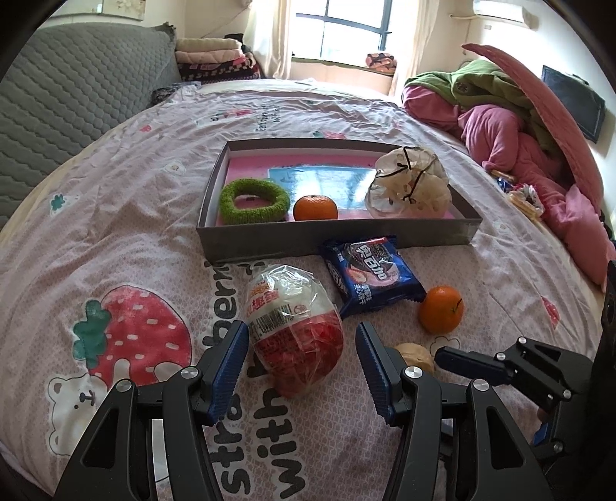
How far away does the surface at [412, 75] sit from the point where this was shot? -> The surface at [412, 75] sits 195.7 centimetres from the camera.
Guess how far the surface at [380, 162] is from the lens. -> Seen from the camera, the surface at [380, 162] lies at a depth of 22.9 centimetres.
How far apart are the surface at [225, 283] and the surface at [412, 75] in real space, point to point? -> From the surface at [225, 283] to the surface at [412, 75] it is 319.8 centimetres.
